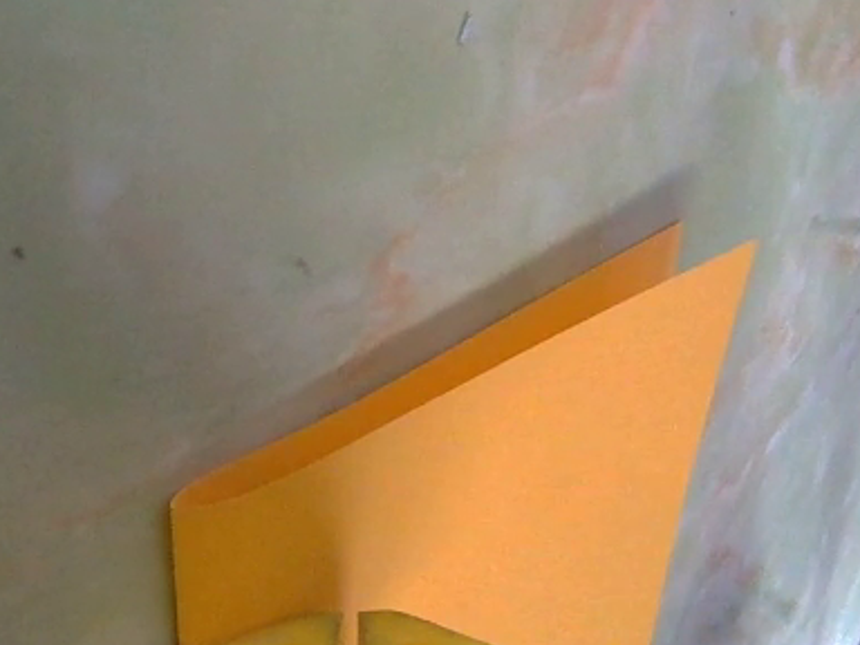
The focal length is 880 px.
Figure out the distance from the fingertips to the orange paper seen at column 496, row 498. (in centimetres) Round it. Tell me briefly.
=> The fingertips are 3 centimeters from the orange paper seen at column 496, row 498.
